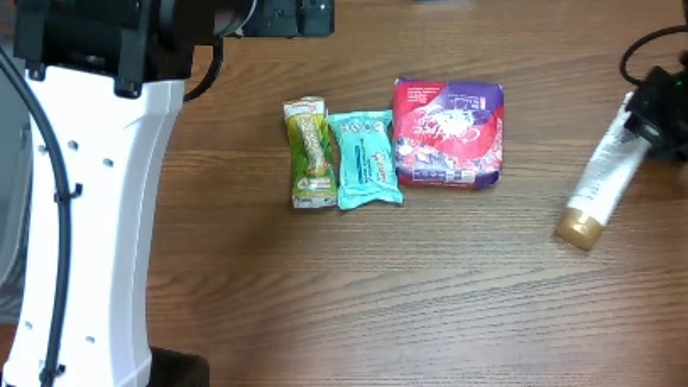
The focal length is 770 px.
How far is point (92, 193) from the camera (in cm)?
37.7
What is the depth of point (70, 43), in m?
0.364
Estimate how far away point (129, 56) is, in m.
0.361
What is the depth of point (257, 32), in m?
0.540
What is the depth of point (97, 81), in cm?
36.6
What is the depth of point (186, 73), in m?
0.410
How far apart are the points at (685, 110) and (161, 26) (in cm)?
55.6
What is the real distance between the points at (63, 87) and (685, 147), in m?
0.626
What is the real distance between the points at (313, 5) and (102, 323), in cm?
26.7
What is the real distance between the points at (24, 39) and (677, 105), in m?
0.607
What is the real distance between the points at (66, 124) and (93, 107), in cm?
1.7
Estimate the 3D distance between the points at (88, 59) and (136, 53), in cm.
2.4
